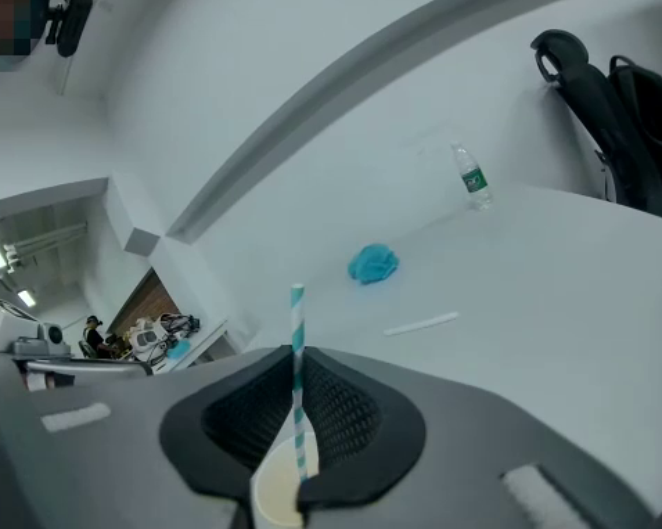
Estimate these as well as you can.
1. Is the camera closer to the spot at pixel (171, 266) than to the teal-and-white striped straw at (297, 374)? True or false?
False.
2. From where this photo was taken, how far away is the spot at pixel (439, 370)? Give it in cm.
23.9 centimeters.
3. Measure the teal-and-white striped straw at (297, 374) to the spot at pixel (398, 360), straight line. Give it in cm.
23.9 centimeters.
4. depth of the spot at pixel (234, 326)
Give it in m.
1.397 meters.
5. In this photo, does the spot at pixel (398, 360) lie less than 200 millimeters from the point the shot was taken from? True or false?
False.
